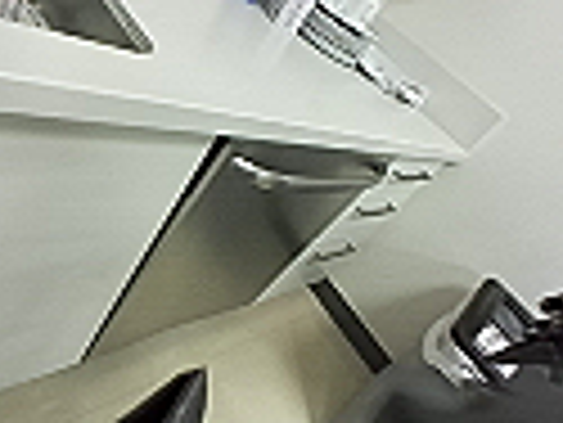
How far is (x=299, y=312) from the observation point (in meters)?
1.762

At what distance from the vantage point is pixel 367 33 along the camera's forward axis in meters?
1.266

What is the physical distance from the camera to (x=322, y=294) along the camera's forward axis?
1892 millimetres

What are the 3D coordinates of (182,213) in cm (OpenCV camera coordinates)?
(-17.4, 0.4, 70.9)

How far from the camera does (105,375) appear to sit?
3.602 feet

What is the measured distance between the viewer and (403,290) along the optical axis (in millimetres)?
1673

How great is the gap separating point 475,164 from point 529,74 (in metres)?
0.322

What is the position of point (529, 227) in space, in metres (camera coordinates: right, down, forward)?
(0.817, 0.052, 1.387)

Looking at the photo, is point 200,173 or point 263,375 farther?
point 263,375

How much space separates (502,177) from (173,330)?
121.6 centimetres

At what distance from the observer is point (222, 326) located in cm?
146.2

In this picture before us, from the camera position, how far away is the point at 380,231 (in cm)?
171.0

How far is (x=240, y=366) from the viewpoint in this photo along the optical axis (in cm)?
138.3

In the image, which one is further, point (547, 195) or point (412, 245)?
point (412, 245)

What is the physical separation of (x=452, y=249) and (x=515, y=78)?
2.026ft

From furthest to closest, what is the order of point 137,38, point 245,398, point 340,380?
1. point 340,380
2. point 245,398
3. point 137,38

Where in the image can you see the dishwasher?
[227, 249]

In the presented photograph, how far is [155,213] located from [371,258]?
1.237m
